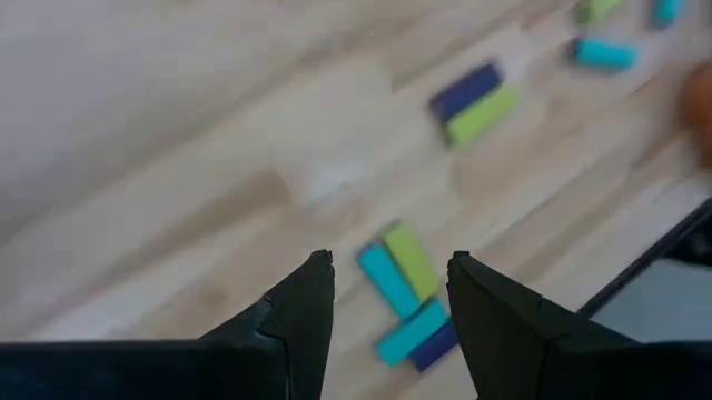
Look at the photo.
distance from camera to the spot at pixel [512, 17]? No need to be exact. 356 mm.
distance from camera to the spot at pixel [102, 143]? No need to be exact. 264 mm.
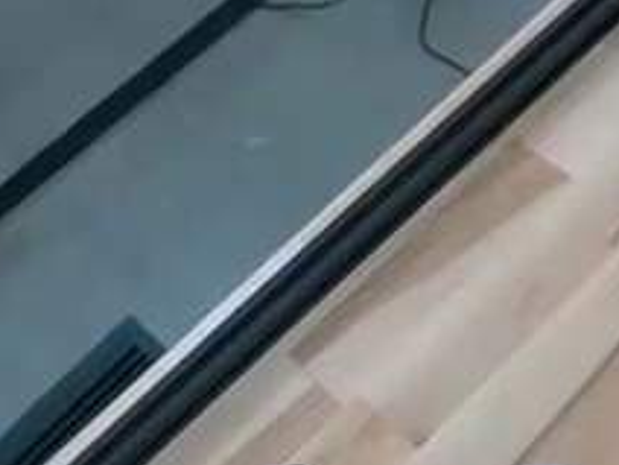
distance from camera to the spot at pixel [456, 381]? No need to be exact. 457 mm.
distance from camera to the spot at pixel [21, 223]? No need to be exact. 1737 mm.
